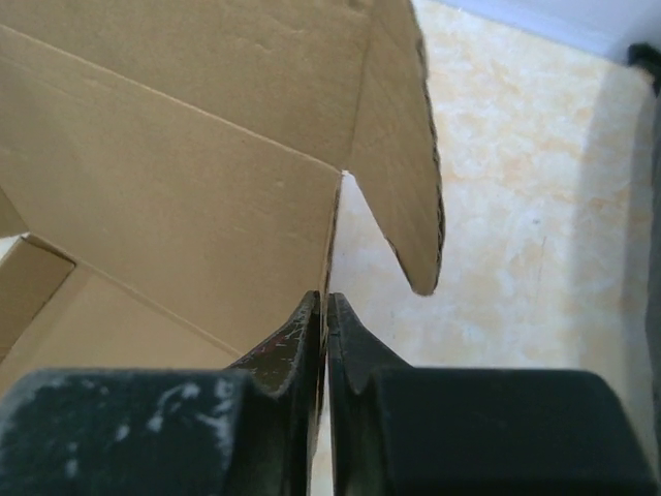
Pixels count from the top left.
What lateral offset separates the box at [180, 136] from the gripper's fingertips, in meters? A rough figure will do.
0.06 left
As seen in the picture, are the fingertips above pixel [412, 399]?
yes
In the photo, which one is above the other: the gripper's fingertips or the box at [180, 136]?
the box at [180, 136]
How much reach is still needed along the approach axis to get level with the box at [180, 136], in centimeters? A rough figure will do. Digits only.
6
